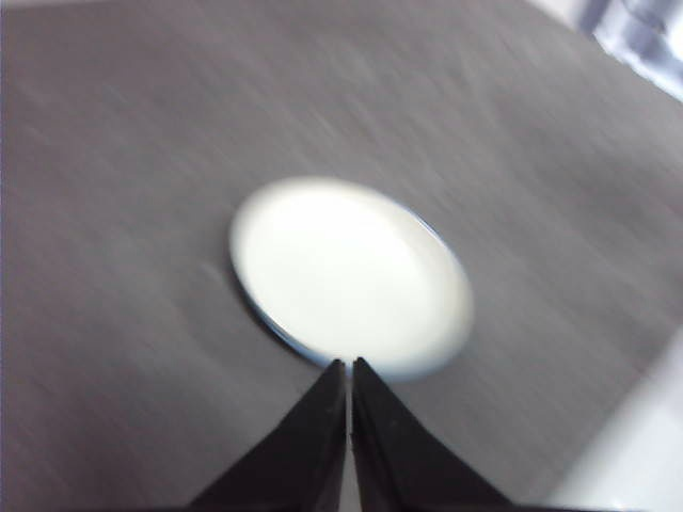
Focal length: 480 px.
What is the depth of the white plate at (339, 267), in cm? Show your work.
Physical size: about 24.7 cm
Edge pixels: (241, 205), (457, 349)
Apparent size = sqrt((457 - 241)^2 + (349 - 205)^2) = 260 px
Depth = focal length * physical size / apparent size = 480 * 24.7 / 260 = 45.6 cm
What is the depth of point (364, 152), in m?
0.581
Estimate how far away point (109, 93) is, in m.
0.551
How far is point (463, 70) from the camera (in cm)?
76.9
